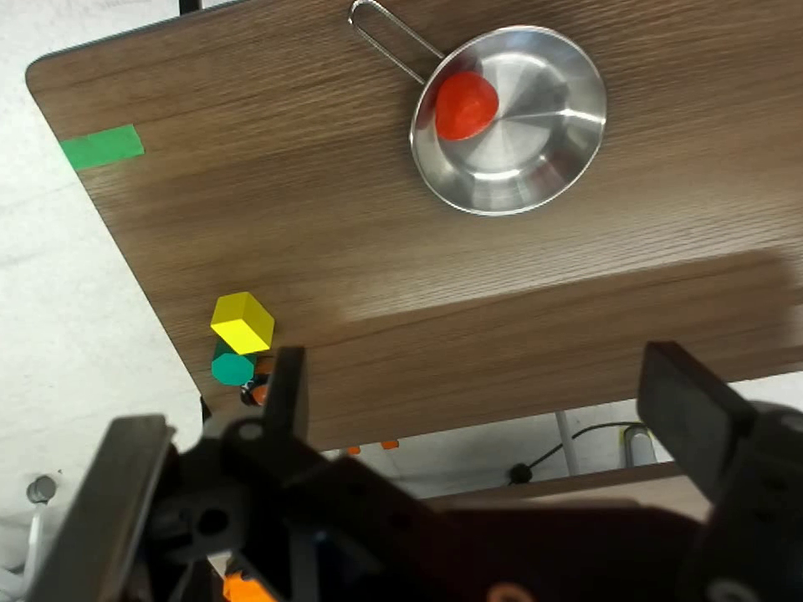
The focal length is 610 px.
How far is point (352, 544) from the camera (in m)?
0.08
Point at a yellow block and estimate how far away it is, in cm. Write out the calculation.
Position in the image: (242, 323)
Opposite edges: (219, 298), (267, 349)
Apparent size = sqrt((267 - 219)^2 + (349 - 298)^2) = 70 px
Physical size: about 6.2 cm
Distance = focal length * physical size / apparent size = 610 * 6.2 / 70 = 54.0 cm
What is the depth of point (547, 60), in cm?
41.5
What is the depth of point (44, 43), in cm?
100.9
